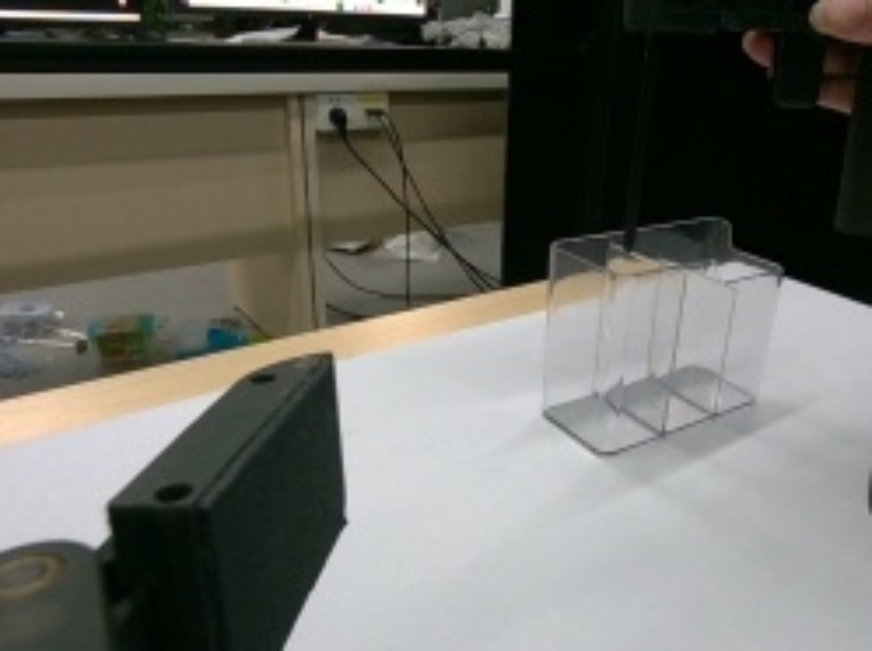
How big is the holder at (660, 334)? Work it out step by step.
Actual size ≈ 12.1 cm
Opposite edges: (661, 225), (661, 435)
Apparent size = 435 - 225 = 210 px
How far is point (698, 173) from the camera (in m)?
1.366
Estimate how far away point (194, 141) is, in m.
1.487
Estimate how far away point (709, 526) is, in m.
0.352
